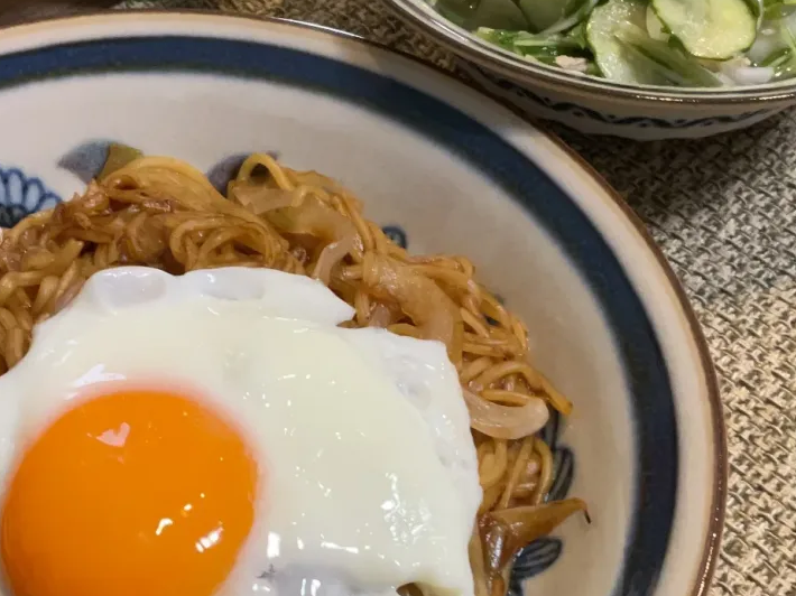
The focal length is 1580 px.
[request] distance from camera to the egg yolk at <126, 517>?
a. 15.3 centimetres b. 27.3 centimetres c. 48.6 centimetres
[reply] b
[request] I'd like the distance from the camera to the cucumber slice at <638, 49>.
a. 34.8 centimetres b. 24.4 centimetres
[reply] a
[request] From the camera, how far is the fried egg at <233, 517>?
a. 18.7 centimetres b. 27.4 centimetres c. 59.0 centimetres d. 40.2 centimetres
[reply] b
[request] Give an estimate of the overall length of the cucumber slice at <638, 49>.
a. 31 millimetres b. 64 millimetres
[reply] a
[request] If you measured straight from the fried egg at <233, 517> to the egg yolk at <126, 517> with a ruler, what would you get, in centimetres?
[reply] 1.9 centimetres
